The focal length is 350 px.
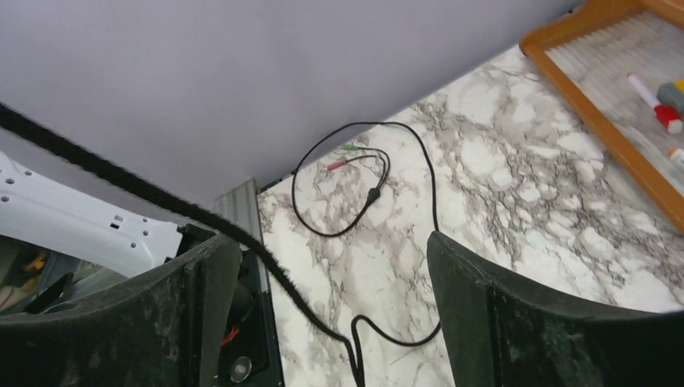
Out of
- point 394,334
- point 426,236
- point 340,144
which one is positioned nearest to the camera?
point 394,334

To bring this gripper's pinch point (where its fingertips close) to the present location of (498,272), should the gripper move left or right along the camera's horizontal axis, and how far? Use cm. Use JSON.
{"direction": "right", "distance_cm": 4.8}

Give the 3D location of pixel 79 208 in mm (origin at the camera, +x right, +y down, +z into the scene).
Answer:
(-262, 13, 342)

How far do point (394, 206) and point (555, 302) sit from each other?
42.8 cm

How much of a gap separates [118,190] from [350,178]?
434 millimetres

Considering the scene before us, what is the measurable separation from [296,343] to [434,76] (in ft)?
1.76

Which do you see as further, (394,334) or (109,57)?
(109,57)

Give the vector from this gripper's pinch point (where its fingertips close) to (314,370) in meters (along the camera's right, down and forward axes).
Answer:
(-0.027, 0.179, 0.244)

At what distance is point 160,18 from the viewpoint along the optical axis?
0.50 m

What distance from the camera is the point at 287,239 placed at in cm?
55.5

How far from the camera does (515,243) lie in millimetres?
387

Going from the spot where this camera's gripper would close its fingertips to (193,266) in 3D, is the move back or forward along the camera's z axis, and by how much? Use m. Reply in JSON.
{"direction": "back", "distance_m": 0.044}

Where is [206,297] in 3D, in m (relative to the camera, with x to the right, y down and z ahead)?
(-0.045, 0.033, 0.114)

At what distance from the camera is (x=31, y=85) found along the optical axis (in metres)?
0.51

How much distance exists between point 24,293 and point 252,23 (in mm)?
2528

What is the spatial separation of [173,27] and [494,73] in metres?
0.52

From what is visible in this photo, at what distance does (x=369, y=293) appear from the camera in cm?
42.8

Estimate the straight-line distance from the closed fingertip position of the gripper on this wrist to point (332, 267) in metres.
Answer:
0.34

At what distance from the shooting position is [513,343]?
73 mm

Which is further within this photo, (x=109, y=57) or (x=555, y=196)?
(x=109, y=57)

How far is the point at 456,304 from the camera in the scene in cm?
10.9

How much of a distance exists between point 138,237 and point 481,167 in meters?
0.43

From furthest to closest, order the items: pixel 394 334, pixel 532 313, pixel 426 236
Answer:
1. pixel 426 236
2. pixel 394 334
3. pixel 532 313

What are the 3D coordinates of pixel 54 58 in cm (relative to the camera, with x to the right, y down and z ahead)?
(-41.6, -19.7, 49.7)

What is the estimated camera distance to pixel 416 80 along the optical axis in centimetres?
67.3

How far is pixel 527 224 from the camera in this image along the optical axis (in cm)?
39.7

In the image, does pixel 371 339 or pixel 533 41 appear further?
pixel 533 41
